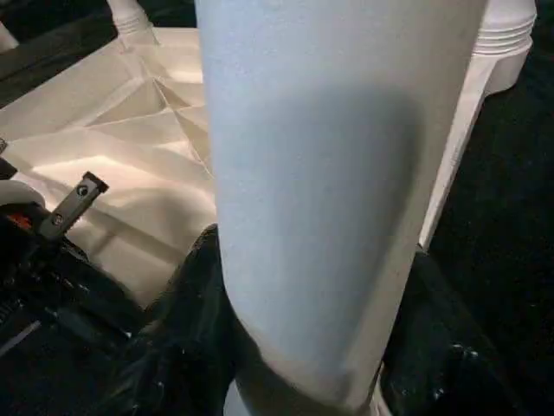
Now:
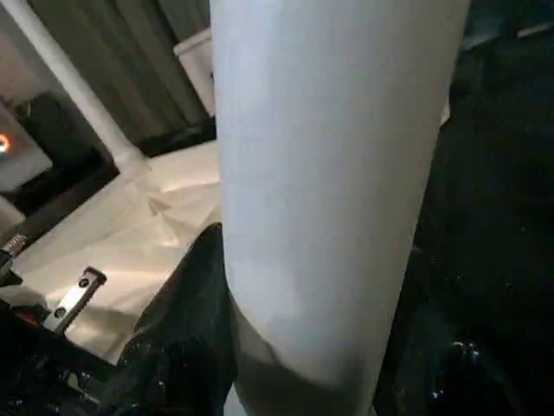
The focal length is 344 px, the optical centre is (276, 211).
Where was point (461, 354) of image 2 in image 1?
on the gripper
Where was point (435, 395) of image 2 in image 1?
on the gripper
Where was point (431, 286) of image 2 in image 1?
on the gripper
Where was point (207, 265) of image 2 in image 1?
on the gripper
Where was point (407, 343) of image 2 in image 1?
on the gripper
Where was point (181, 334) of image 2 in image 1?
on the gripper
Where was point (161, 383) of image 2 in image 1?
on the gripper
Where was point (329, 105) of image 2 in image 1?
out of view
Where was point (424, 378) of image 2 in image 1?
on the gripper
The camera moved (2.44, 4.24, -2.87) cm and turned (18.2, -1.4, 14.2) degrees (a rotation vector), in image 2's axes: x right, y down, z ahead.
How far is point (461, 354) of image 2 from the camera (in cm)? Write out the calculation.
In image 1: it moves with the camera, so can't triangulate
Estimated depth ≈ 5.6 cm
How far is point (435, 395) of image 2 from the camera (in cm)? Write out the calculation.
In image 1: it moves with the camera, so can't triangulate
Estimated depth ≈ 5.9 cm
